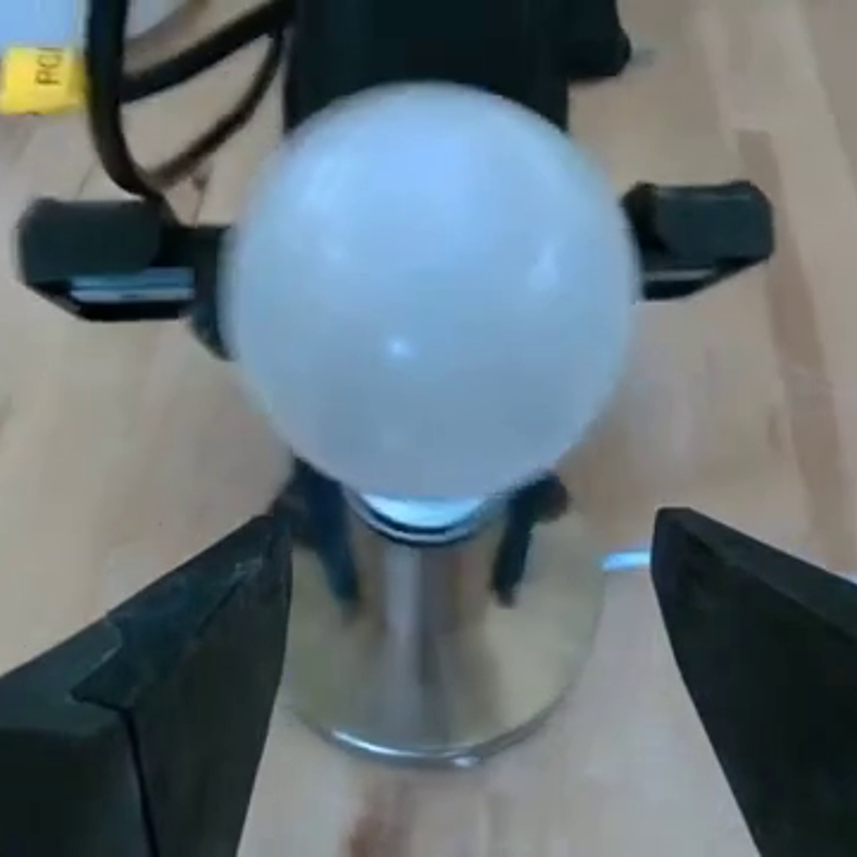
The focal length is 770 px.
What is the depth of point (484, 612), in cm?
21.3
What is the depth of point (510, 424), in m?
0.095
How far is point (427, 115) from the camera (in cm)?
8.9
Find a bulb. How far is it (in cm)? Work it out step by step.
Position in the image: (432, 265)
Edges: (384, 497), (468, 89)
Apparent size = √((468 - 384)² + (497 - 89)²) = 417 px
True size ≈ 5.1 cm
Depth = focal length × true size / apparent size = 770 × 5.1 / 417 = 9.4 cm
